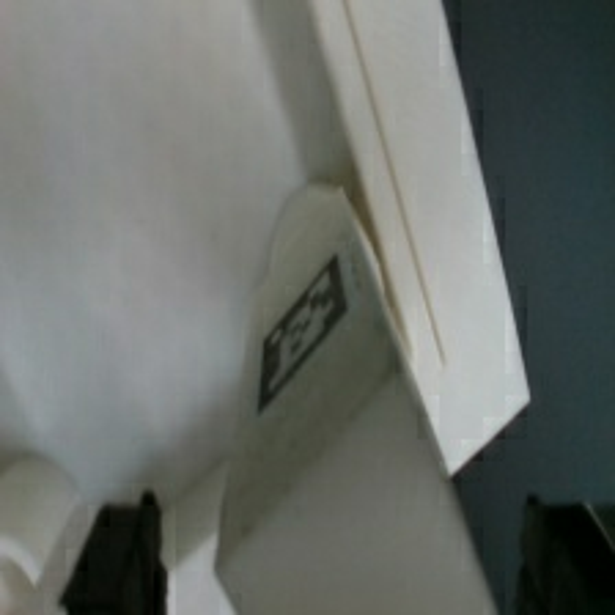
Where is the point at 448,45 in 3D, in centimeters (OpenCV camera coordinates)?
(3.5, -3.7, 11.0)

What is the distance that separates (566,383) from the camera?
162 mm

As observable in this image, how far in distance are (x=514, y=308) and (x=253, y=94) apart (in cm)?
10.0

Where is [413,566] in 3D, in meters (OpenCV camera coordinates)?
(0.015, 0.022, 0.065)

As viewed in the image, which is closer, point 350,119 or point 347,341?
point 347,341

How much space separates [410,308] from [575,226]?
2.80 inches

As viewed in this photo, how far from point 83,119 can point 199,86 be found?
1.41 inches

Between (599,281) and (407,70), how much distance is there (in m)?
0.10

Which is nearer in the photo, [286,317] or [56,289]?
[286,317]

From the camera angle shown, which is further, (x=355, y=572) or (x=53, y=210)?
(x=53, y=210)

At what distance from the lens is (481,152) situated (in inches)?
5.67

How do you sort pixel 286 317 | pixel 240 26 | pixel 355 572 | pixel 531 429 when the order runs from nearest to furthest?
pixel 355 572 < pixel 286 317 < pixel 240 26 < pixel 531 429

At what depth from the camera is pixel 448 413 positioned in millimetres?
129

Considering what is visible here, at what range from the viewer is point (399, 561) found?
0.06m

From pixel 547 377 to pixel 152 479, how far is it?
147 millimetres

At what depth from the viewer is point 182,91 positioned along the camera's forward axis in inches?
5.27

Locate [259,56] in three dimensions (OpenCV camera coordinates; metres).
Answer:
(-0.016, -0.043, 0.133)

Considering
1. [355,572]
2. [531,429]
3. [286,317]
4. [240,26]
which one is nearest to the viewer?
[355,572]

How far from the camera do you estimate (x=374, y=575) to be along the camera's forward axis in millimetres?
65

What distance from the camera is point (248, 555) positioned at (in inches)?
2.43

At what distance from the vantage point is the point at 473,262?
121 mm

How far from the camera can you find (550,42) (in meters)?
0.14

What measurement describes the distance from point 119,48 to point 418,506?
11.6 cm
